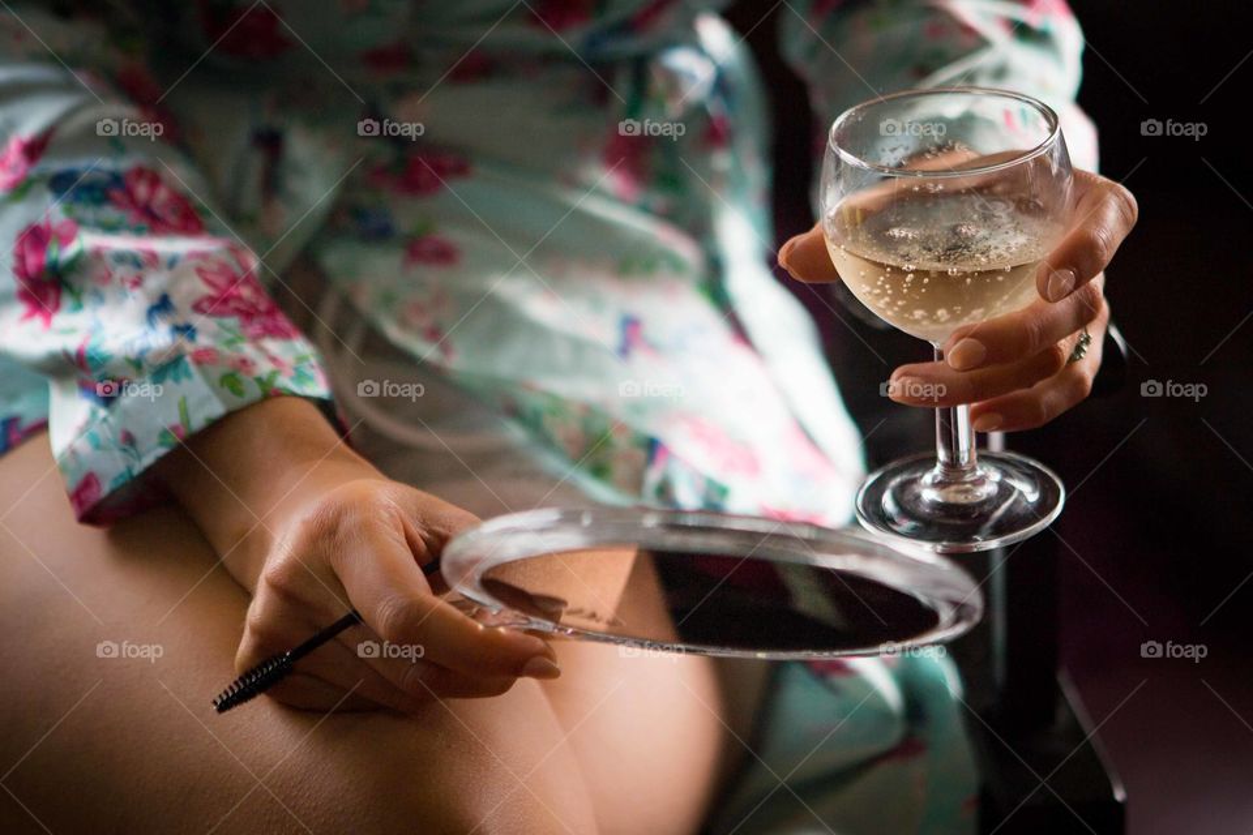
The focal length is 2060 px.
The real-world length of the wine glass at (945, 272) comes to approximately 142 millimetres.
At full length, the glass foot at (962, 502) measures close to 66 millimetres.
From the lens, the wine glass at (945, 272) is about 607 millimetres away.
